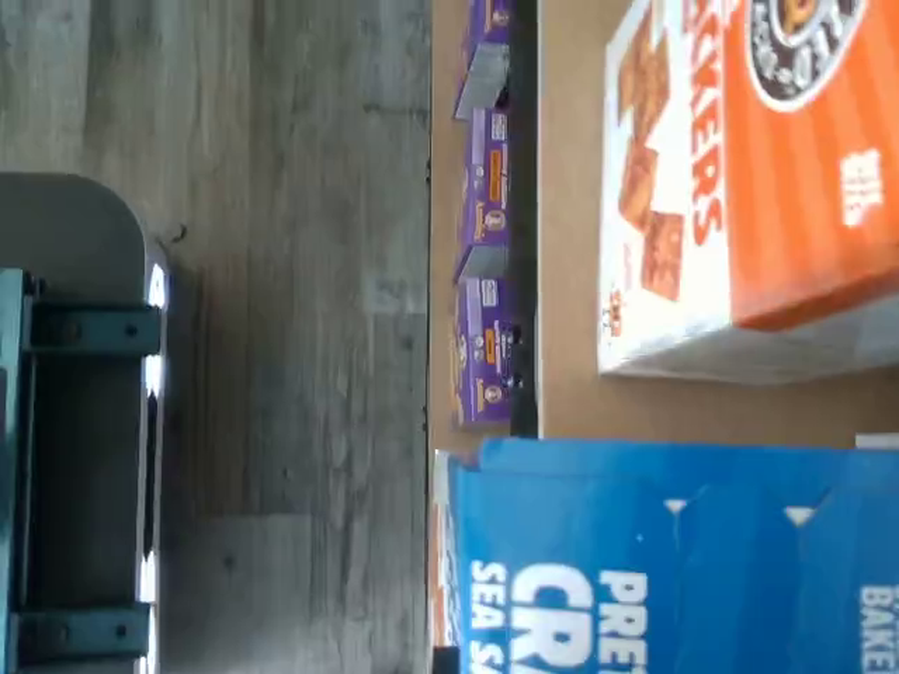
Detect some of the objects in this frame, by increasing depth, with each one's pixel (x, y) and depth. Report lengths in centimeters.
orange cracker box: [750, 214]; 20.5 cm
purple box: [482, 337]; 80.6 cm
purple box: [483, 230]; 81.8 cm
purple box: [485, 49]; 86.1 cm

